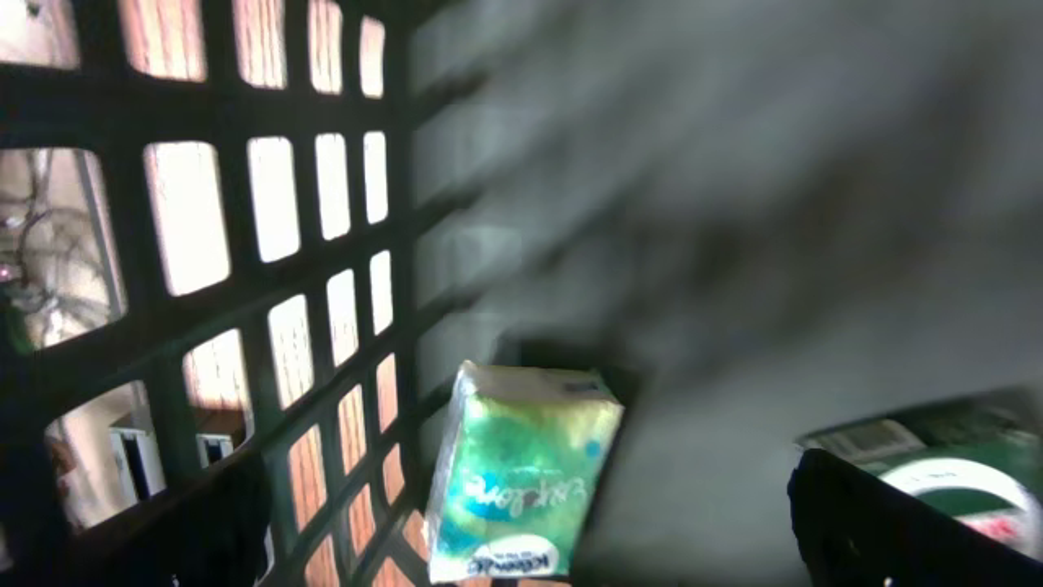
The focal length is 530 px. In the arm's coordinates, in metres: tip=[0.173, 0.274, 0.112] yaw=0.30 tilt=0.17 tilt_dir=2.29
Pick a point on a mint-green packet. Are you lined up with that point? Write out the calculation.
Mint-green packet: at (533, 416)
Where the gripper would land: (542, 310)
Gap right in the image ≈ 0.000 m
Gap up in the image ≈ -0.022 m
Image right, in the arm's axes = (cos(yaw), sin(yaw)) = (cos(0.30), sin(0.30)) = (0.955, 0.296)
Image up, in the arm's axes = (-sin(yaw), cos(yaw)) = (-0.296, 0.955)
Move = gap right * image right + gap up * image up = 0.000 * (0.955, 0.296) + (-0.022) * (-0.296, 0.955) = (0.007, -0.021) m
Goal = tip + move = (0.173, 0.274) + (0.007, -0.021) = (0.180, 0.253) m
Length of the move = sqrt(0.007^2 + (-0.021)^2) = 0.022 m
Lined up (within 0.02 m)? 0.022 >= 0.02, so no
